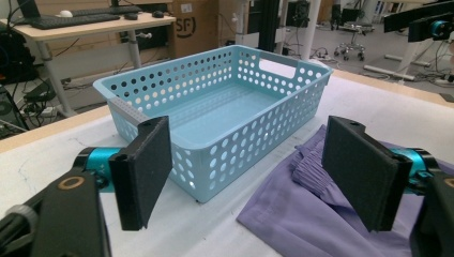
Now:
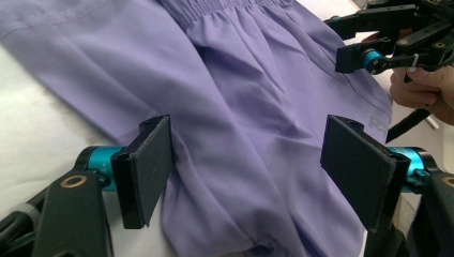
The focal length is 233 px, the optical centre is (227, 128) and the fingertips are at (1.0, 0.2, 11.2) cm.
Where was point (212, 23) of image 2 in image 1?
[333, 189]
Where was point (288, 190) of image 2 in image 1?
out of view
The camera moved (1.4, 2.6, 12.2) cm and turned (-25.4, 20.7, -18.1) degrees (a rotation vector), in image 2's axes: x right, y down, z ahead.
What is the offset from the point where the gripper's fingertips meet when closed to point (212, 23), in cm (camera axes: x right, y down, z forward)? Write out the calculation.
In image 1: (333, 189)
Lens distortion: small
Corrected for the turn = (333, 189) rotated by (25.4, -20.7, 18.1) degrees = (235, 98)
Shift in y = 98 - 23 = 75 px
Pixels from centre = 98 - 128 = -30 px
Depth = (focal length × move down - pixels from centre × move ahead) / shift = (233 × 2.6 - (-30) × 12.2) / 75 = (605.8 - (-366)) / 75 = 971.8 / 75 = 13.0 cm
Right of the camera = (x - centre x) × depth / focal length = (212 - 227) × 13.0 / 233 = -0.8 cm
Down from the camera = (y - centre y) × depth / focal length = (23 - 128) × 13.0 / 233 = -5.9 cm
From the fingertips = (right, down, depth) - fingertips = (-0.8, -5.9, 13.0) - (1.0, 0.2, 11.2) = (-1.8, -6.1, 1.8) cm
Between the fingers? no
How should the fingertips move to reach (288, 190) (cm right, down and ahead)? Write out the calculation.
In image 1: out of view, so can't triangulate
Depth by eye ≈ 9.9 cm
Right of the camera = (x - centre x) × depth / focal length = (288 - 227) × 9.9 / 233 = 2.6 cm
Down from the camera = (y - centre y) × depth / focal length = (190 - 128) × 9.9 / 233 = 2.6 cm
From the fingertips = (right, down, depth) - fingertips = (2.6, 2.6, 9.9) - (1.0, 0.2, 11.2) = (1.6, 2.4, -1.3) cm
Between the fingers? no
